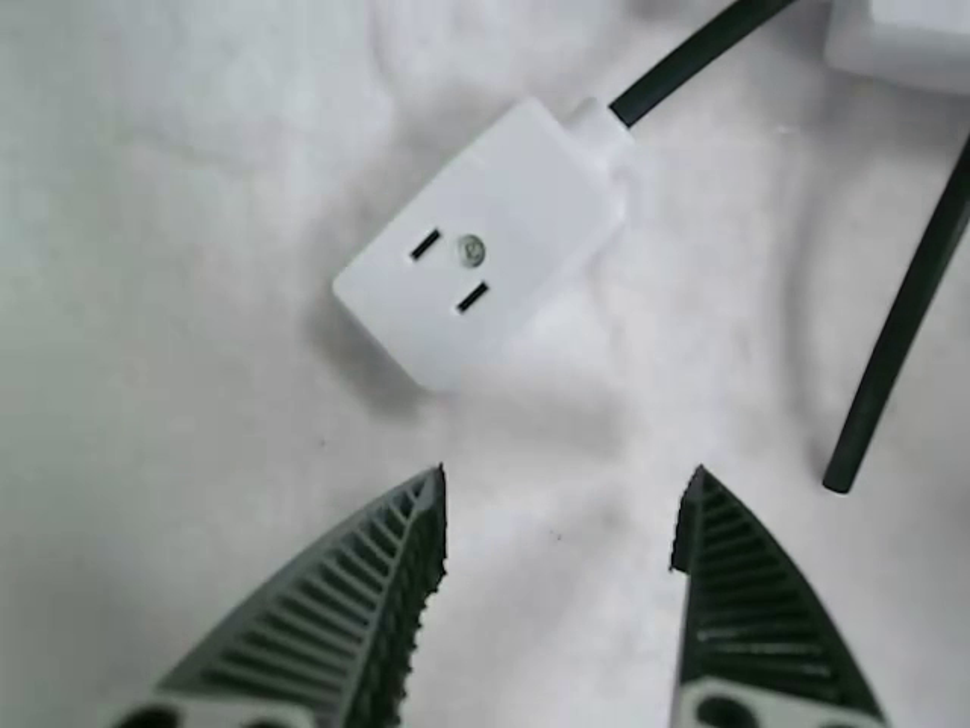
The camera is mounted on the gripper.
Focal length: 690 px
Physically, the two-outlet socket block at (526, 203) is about 4.8 centimeters in length.
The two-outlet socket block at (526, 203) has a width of 2.4 centimeters.
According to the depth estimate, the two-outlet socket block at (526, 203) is 10.1 centimeters from the camera.
